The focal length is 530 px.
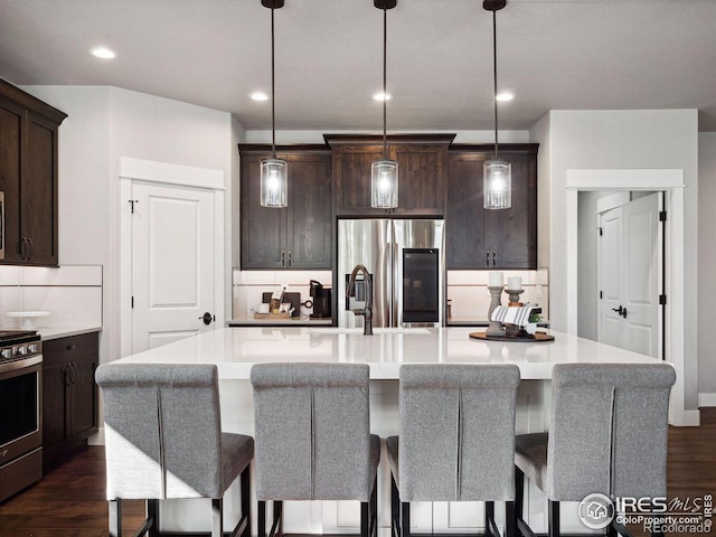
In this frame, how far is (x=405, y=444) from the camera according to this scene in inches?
65.8

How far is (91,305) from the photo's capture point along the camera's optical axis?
13.0 ft

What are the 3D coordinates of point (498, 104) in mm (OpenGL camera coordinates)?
(1154, 1347, -4367)

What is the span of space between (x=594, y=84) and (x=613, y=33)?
863 mm

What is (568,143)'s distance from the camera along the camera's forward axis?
180 inches

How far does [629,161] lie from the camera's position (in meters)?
4.55

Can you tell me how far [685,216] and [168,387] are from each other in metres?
4.60

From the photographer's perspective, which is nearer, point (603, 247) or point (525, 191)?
point (525, 191)

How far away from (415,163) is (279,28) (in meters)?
2.02

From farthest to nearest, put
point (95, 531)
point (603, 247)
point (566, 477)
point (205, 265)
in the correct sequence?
point (603, 247) → point (205, 265) → point (95, 531) → point (566, 477)

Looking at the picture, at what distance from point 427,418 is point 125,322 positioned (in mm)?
3053

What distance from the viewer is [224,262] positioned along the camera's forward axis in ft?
15.0

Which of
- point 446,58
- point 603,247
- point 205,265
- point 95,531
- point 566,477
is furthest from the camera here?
point 603,247

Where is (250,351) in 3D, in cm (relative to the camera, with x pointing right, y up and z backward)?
(-44, -34, -215)

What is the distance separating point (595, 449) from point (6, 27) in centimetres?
361

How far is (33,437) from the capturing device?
3.13 meters

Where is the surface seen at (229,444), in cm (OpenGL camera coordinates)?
(-47, -65, -197)

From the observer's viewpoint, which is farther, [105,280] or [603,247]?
[603,247]

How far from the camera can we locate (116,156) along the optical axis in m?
3.97

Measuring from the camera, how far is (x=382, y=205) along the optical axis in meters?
2.64

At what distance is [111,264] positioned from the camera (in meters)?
3.94

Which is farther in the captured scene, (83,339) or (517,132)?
(517,132)

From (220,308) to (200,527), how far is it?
2385 millimetres
